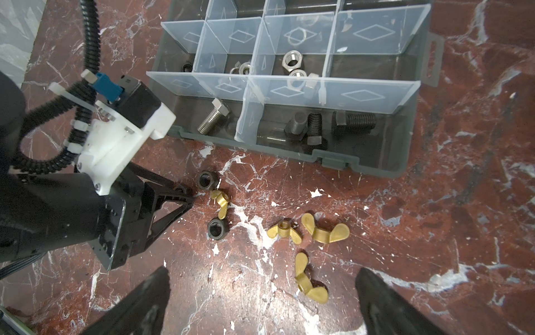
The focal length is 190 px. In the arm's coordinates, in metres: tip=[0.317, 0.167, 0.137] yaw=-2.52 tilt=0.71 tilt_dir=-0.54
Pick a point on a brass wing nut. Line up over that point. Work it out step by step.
Brass wing nut: at (320, 234)
Spot straight below the gripper: (294, 237)
Error right in the picture: about 0.027 m
Error up in the picture: about 0.005 m
Picture right, in the arm's axes = (cos(yaw), sin(yaw)) = (cos(-2.52), sin(-2.52)) = (-0.813, -0.582)
Picture up, in the arm's axes = (-sin(yaw), cos(yaw)) = (0.582, -0.813)
Move = error right * picture right + error up * picture up = 0.027 * (-0.813, -0.582) + 0.005 * (0.582, -0.813) = (-0.019, -0.020) m
New position = tip + move = (0.317, 0.167) + (-0.019, -0.020) = (0.298, 0.147) m
Length of the move = sqrt((-0.019)^2 + (-0.020)^2) = 0.028 m
Lined up to begin with (within 0.02 m)? 0.028 >= 0.02, so no
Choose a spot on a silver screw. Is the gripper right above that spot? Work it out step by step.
Silver screw: at (220, 112)
Spot straight below the gripper: (294, 237)
Error right in the picture: about -0.087 m
Error up in the picture: about 0.143 m
Picture right, in the arm's axes = (cos(yaw), sin(yaw)) = (cos(-2.52), sin(-2.52)) = (-0.813, -0.582)
Picture up, in the arm's axes = (-sin(yaw), cos(yaw)) = (0.582, -0.813)
Move = error right * picture right + error up * picture up = -0.087 * (-0.813, -0.582) + 0.143 * (0.582, -0.813) = (0.154, -0.066) m
New position = tip + move = (0.317, 0.167) + (0.154, -0.066) = (0.471, 0.101) m
Length of the move = sqrt(0.154^2 + (-0.066)^2) = 0.168 m
Lined up (within 0.02 m)? 0.168 >= 0.02, so no
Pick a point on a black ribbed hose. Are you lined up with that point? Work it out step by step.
Black ribbed hose: at (84, 87)
Spot straight below the gripper: (294, 237)
Error right in the picture: about -0.124 m
Error up in the picture: about 0.111 m
Picture right, in the arm's axes = (cos(yaw), sin(yaw)) = (cos(-2.52), sin(-2.52)) = (-0.813, -0.582)
Picture up, in the arm's axes = (-sin(yaw), cos(yaw)) = (0.582, -0.813)
Move = error right * picture right + error up * picture up = -0.124 * (-0.813, -0.582) + 0.111 * (0.582, -0.813) = (0.165, -0.018) m
New position = tip + move = (0.317, 0.167) + (0.165, -0.018) = (0.482, 0.149) m
Length of the move = sqrt(0.165^2 + (-0.018)^2) = 0.166 m
Lined up (within 0.02 m)? 0.166 >= 0.02, so no
